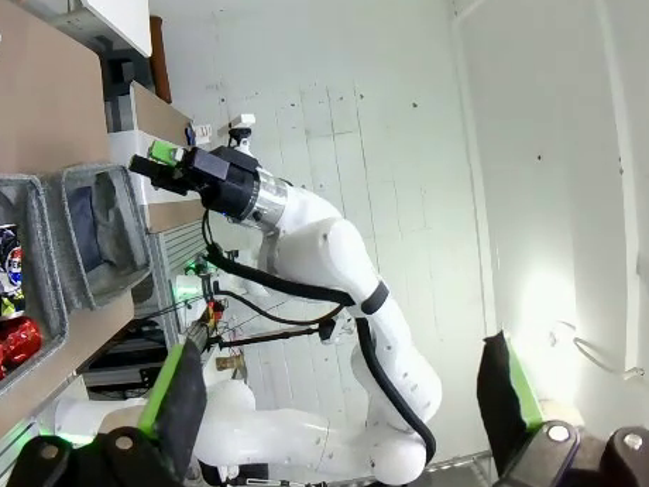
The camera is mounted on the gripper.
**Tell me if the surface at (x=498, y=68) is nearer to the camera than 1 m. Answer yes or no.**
no

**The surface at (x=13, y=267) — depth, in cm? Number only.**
54.3

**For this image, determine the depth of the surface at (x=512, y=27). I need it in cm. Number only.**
259.1

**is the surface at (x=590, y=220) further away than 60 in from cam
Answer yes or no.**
yes

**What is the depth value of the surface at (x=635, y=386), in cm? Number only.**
200.0

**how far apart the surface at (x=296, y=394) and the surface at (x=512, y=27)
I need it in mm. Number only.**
2933

